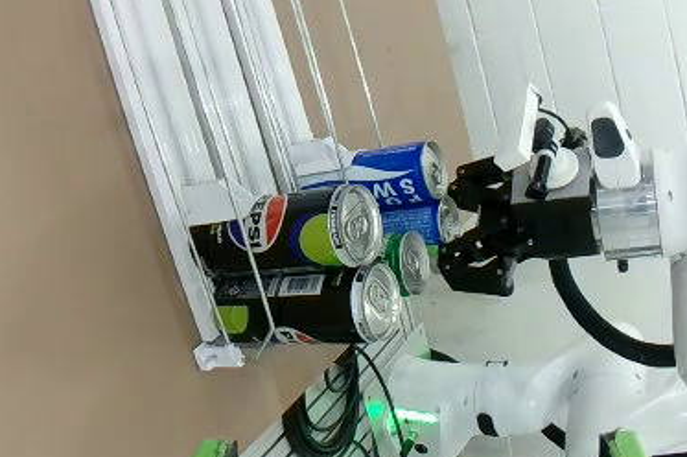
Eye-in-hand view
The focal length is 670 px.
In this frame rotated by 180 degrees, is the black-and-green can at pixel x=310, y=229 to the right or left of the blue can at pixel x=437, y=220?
right
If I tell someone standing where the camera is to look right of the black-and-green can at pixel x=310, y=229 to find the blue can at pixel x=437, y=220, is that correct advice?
yes
